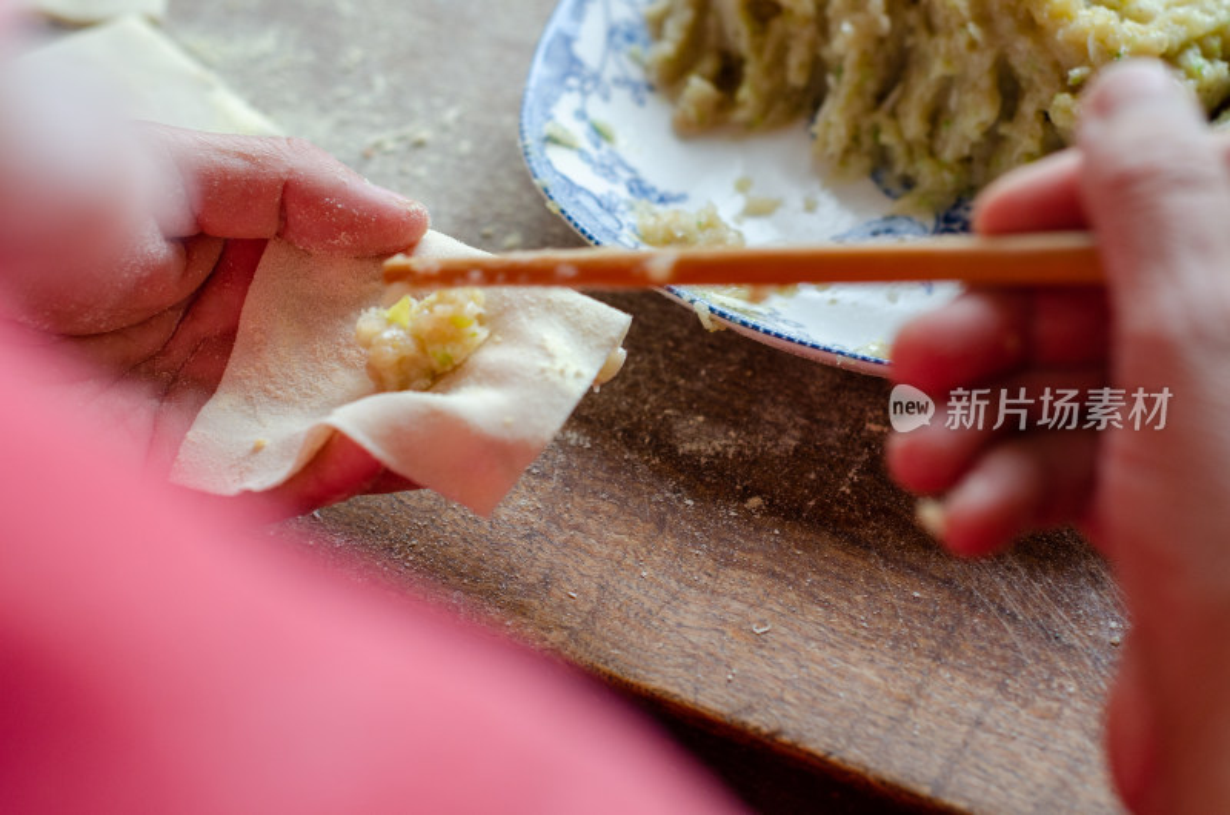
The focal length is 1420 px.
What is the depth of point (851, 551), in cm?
35.9
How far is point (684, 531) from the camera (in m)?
0.36
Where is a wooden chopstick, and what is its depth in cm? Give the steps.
Pixel: (778, 263)
Edge pixels: (385, 269), (1092, 257)
Apparent size = √((1092 − 385)² + (269 − 257)²) = 707 px
Physical size ≈ 13.7 cm
Distance = focal length × physical size ÷ apparent size = 1420 × 13.7 ÷ 707 = 27.5 cm
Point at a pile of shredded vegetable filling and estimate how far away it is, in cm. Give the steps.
Pixel: (422, 337)
Edge pixels: (368, 362), (485, 311)
Apparent size = √((485 − 368)² + (362 − 311)²) = 128 px
Physical size ≈ 3.1 cm
Distance = focal length × physical size ÷ apparent size = 1420 × 3.1 ÷ 128 = 34.4 cm
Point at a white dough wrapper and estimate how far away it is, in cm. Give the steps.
Pixel: (403, 426)
Edge pixels: (206, 405), (600, 368)
Apparent size = √((600 − 206)² + (405 − 368)²) = 396 px
Physical size ≈ 9.5 cm
Distance = focal length × physical size ÷ apparent size = 1420 × 9.5 ÷ 396 = 34.1 cm
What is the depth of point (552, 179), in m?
0.42
